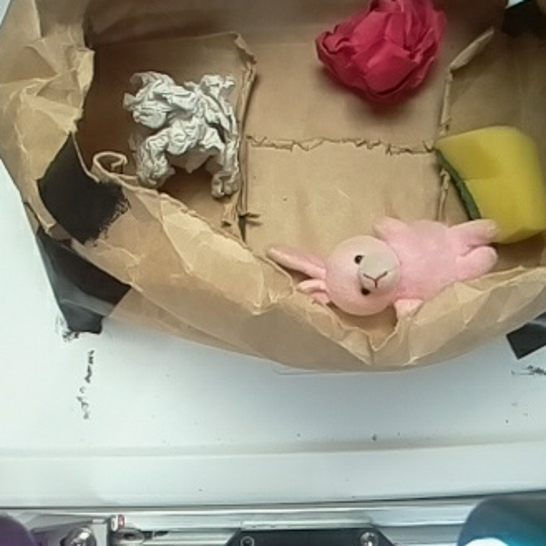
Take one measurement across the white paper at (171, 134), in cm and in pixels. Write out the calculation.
Real span ~ 5.1 cm
Edges: (133, 134), (239, 134)
Span in the image = 239 - 133 = 106 px
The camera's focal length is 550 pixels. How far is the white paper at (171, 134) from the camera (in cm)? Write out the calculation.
Distance from the camera = focal length * real span / span in the image = 550 * 5.1 / 106 = 26.5 cm
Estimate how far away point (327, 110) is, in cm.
29.0
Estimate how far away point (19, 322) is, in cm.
29.1
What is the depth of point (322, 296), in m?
0.27
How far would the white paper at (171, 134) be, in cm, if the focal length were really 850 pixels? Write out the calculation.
Distance from the camera = focal length * real span / span in the image = 850 * 5.1 / 106 = 40.9 cm
